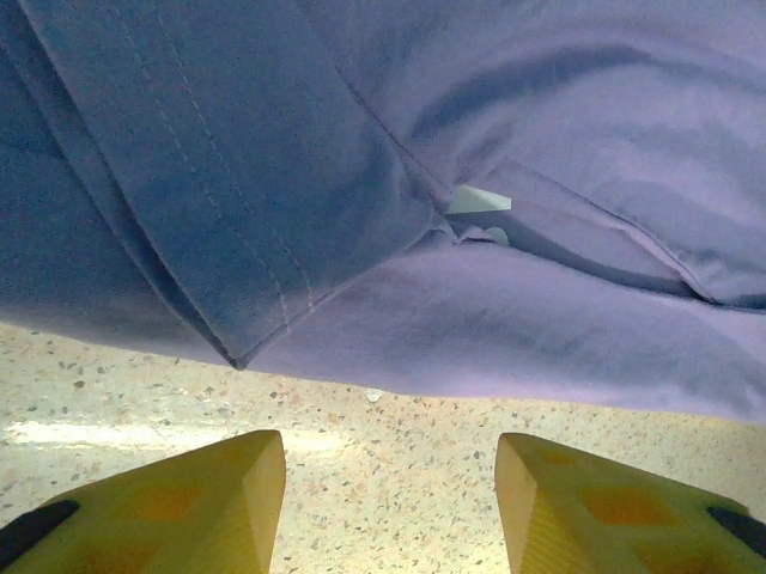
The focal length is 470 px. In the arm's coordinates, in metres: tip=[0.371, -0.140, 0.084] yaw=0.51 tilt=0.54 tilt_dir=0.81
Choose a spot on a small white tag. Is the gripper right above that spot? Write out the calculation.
Small white tag: at (479, 199)
Where the gripper would land: (283, 332)
Offset right in the image: about 0.078 m
Offset up in the image: about 0.038 m
Image right, in the arm's axes = (cos(yaw), sin(yaw)) = (cos(0.51), sin(0.51)) = (0.873, 0.488)
Image up, in the arm's axes = (-sin(yaw), cos(yaw)) = (-0.488, 0.873)
Move = offset right * image right + offset up * image up = 0.078 * (0.873, 0.488) + 0.038 * (-0.488, 0.873) = (0.050, 0.071) m
Goal = tip + move = (0.371, -0.140) + (0.050, 0.071) = (0.421, -0.069) m
Distance to move = sqrt(0.050^2 + 0.071^2) = 0.087 m
Lined up (within 0.02 m)? 0.087 >= 0.02, so no
